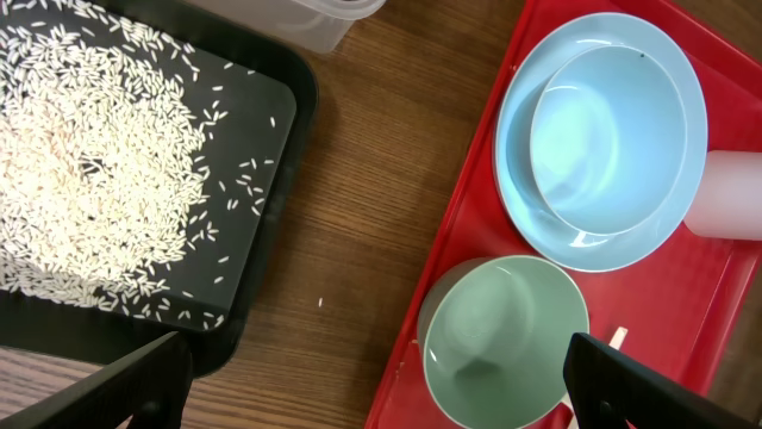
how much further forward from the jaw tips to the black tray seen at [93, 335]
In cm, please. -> The black tray seen at [93, 335]: 9.0 centimeters.
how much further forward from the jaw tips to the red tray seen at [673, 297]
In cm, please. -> The red tray seen at [673, 297]: 20.1 centimeters.
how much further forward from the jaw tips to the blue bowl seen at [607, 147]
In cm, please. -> The blue bowl seen at [607, 147]: 21.5 centimeters.
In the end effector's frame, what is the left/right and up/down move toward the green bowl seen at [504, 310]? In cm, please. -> Go 9.3 centimeters right and 12.1 centimeters down.
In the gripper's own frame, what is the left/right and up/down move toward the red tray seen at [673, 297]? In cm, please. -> Move 25.8 centimeters right and 14.1 centimeters down.
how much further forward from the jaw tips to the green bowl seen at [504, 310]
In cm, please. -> The green bowl seen at [504, 310]: 16.1 centimeters.
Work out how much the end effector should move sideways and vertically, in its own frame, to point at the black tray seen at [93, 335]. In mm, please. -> Go 159 millimeters left and 81 millimeters down.
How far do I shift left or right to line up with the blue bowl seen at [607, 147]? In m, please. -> Probably 0.172 meters right.
